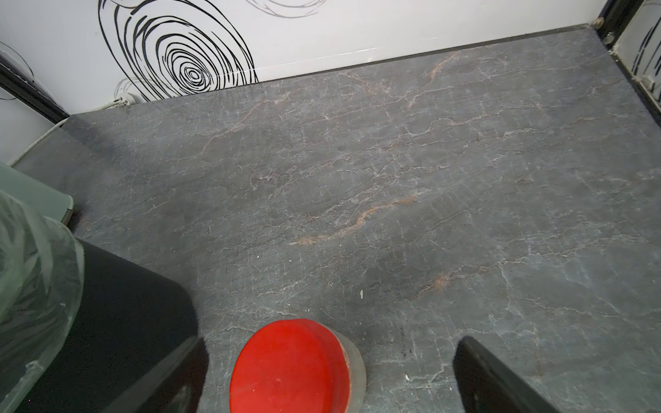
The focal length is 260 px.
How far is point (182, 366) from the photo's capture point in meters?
0.080

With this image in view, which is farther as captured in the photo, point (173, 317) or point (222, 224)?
point (222, 224)

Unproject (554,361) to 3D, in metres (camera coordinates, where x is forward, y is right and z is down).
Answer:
(0.225, 0.195, 0.125)

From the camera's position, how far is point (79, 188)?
50.8 centimetres

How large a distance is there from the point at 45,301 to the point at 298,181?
0.888 feet

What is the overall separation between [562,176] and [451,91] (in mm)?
185

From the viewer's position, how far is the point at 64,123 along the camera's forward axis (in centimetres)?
64.8

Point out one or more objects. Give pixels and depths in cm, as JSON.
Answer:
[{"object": "lid", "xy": [289, 376], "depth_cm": 15.0}]

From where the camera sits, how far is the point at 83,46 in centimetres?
55.2

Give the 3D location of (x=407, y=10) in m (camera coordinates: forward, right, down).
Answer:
(0.430, 0.130, -0.309)

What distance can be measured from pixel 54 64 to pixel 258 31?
1.689 feet

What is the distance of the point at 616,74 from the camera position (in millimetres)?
339

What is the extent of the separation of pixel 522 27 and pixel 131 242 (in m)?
0.720

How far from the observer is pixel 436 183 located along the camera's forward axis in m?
0.329

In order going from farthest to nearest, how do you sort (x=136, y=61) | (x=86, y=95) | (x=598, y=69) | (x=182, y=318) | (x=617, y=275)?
(x=86, y=95)
(x=136, y=61)
(x=598, y=69)
(x=182, y=318)
(x=617, y=275)

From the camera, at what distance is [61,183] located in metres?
0.530

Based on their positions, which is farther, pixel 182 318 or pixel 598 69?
pixel 598 69

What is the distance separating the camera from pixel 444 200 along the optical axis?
31.7 centimetres
